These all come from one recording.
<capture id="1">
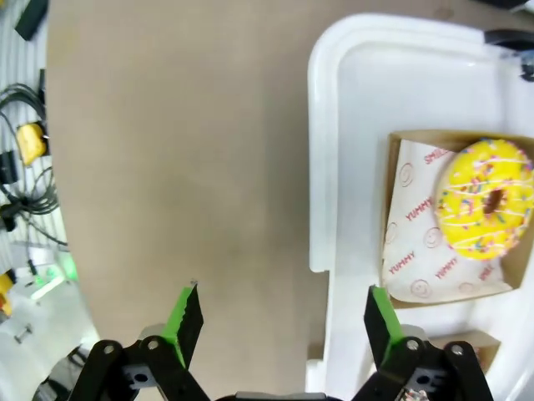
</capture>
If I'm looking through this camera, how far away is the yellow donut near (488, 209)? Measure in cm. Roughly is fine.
18 cm

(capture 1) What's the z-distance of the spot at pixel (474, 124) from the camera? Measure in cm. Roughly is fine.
19 cm

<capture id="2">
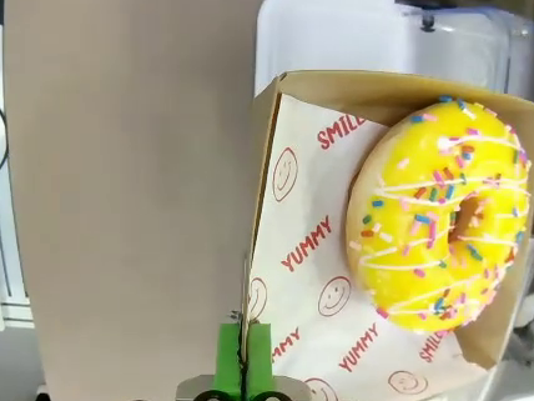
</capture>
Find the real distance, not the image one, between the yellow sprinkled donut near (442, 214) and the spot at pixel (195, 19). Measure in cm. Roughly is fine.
32 cm

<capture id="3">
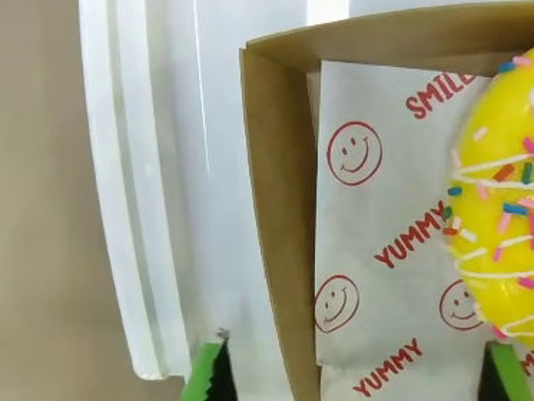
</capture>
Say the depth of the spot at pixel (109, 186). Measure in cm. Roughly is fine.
14 cm

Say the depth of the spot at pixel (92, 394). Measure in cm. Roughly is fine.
20 cm

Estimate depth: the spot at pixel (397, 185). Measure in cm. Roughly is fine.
14 cm

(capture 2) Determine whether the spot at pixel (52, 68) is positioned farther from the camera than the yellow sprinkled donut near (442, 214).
yes

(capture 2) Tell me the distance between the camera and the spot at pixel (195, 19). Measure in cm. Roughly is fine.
40 cm

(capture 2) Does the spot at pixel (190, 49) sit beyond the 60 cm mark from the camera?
no

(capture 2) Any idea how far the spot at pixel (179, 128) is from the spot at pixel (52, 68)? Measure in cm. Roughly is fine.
14 cm

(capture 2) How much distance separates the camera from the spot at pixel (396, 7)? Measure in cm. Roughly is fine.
40 cm

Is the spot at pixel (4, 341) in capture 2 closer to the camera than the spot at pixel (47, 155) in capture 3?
no

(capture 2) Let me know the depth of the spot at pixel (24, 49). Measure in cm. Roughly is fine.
39 cm

